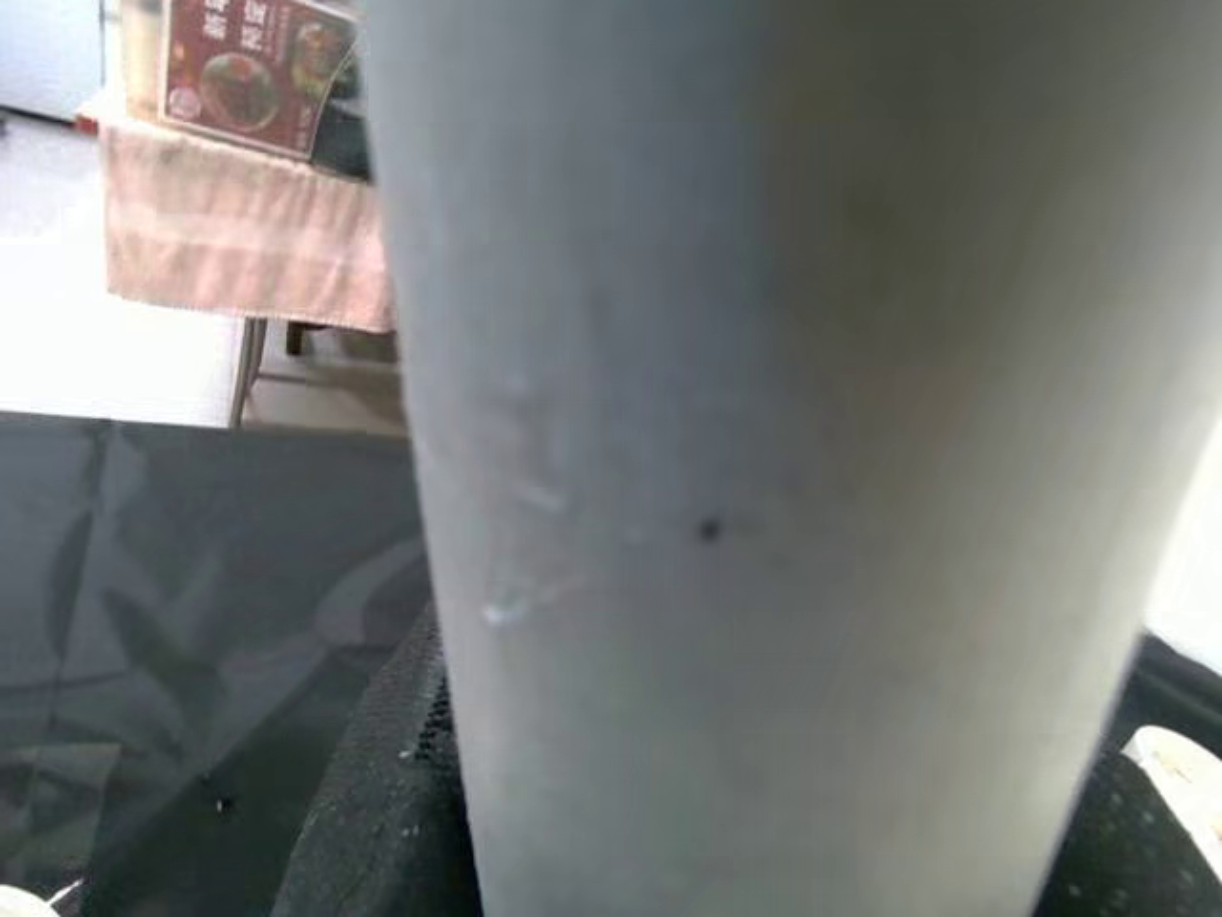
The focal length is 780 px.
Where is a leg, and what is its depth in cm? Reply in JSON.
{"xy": [764, 440], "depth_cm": 4.7}
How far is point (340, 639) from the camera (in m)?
0.323
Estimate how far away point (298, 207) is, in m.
0.774
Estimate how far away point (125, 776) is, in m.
0.250
